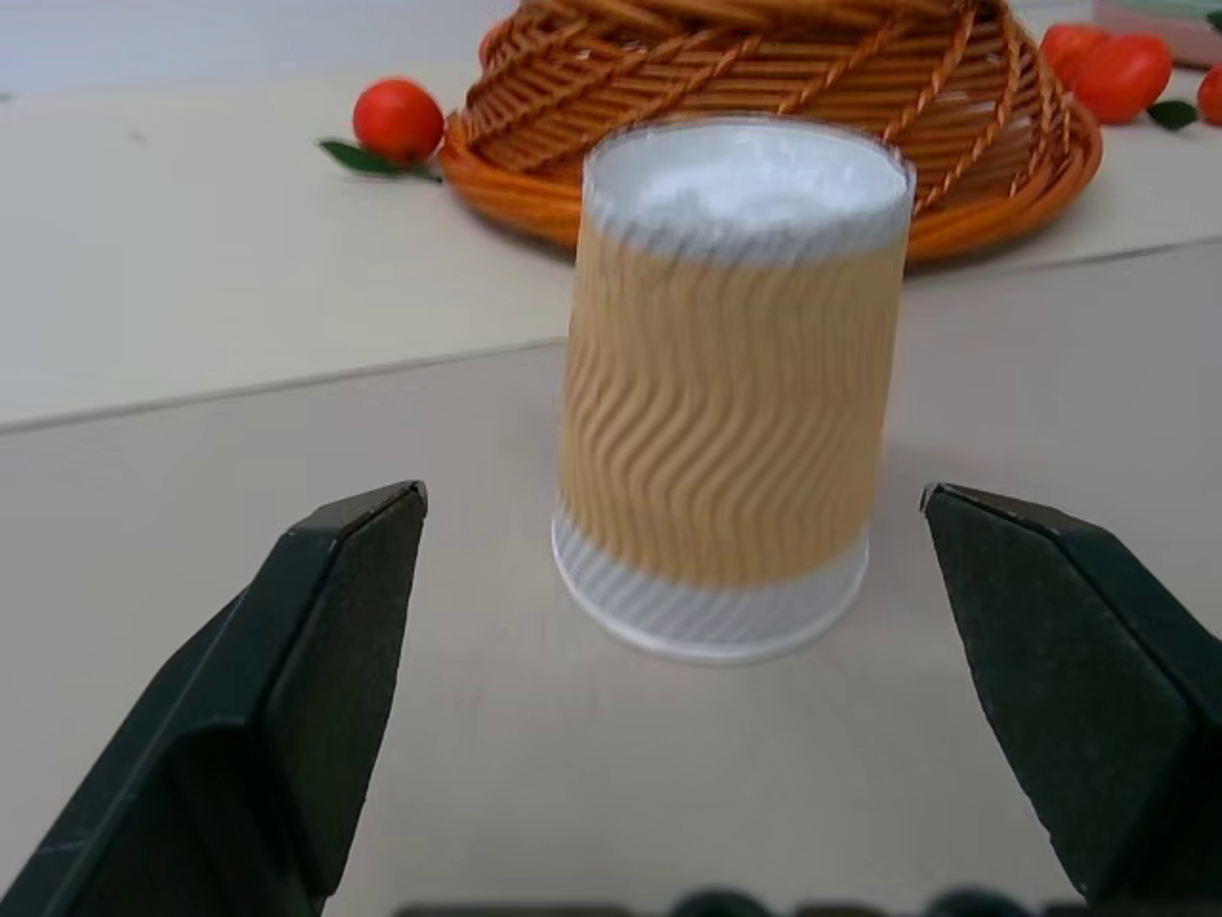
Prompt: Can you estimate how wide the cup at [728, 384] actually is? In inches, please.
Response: Approximately 2.3 in.

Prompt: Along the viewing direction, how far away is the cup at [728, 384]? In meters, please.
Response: Approximately 0.116 m.

